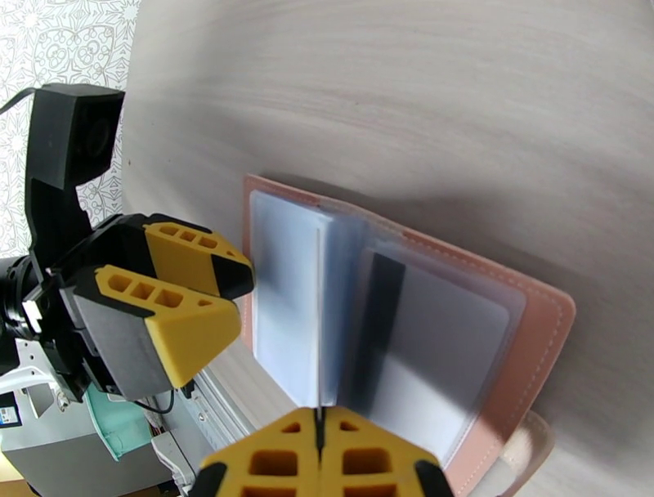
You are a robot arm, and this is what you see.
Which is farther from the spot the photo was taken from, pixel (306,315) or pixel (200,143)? Pixel (200,143)
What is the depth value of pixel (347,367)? 13.2 centimeters
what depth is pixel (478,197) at 9.0 centimeters
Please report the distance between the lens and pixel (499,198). 8.5 centimeters
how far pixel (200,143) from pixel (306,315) 15.2 centimeters
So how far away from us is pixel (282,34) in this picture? 13.8 centimeters
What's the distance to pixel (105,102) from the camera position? 11.5 centimeters
